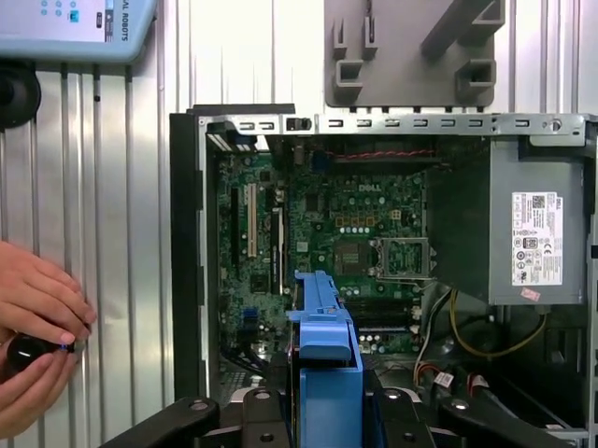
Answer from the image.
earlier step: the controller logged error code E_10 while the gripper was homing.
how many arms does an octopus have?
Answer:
an octopus has eight arms.
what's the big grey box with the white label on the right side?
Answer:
it's the computer's power supply.
At what distance from the camera does the point at (106, 264) appear?
Answer:
Approx. 0.465 meters
Depth estimate for the point at (263, 251), please.
Answer:
Approx. 0.443 meters
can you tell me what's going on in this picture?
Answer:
a robot gripper with a blue part is positioned over an open desktop computer lying on a ribbed metal surface, with a person's hands off to the left.
Say which is nearer to the lens: the open computer case @ (188, 234) or the point @ (324, 327).
Answer:
The point @ (324, 327)
Depth reading at the point at (390, 376)?
Answer:
Approx. 0.452 meters
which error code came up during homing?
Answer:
E_10
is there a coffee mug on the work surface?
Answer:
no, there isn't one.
